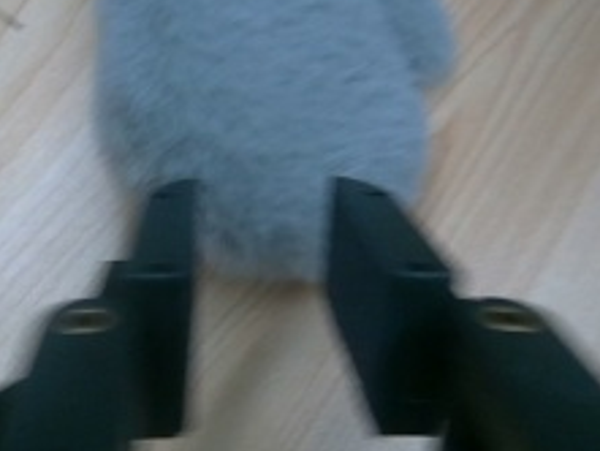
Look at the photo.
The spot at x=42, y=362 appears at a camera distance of 62 mm.
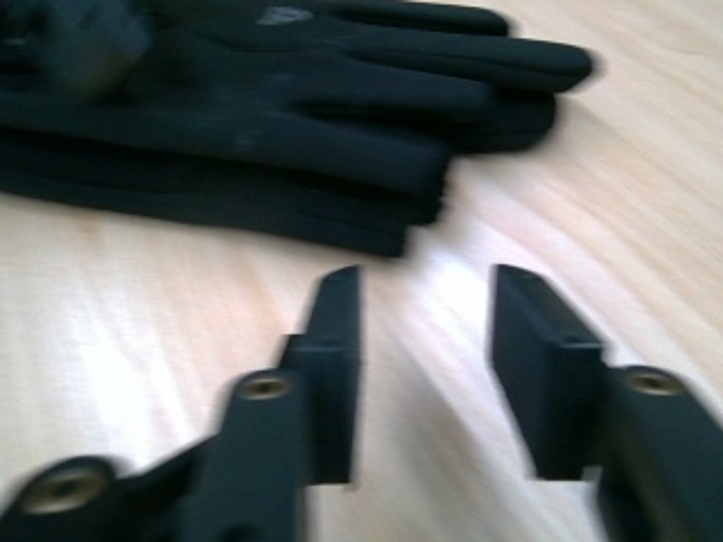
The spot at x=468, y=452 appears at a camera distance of 120 mm.
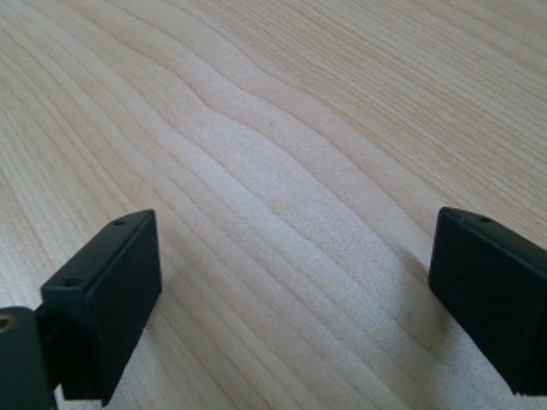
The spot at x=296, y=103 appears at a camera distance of 137 mm.
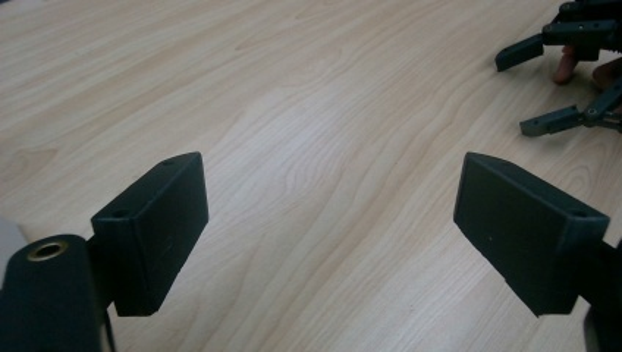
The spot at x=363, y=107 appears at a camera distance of 290 mm.
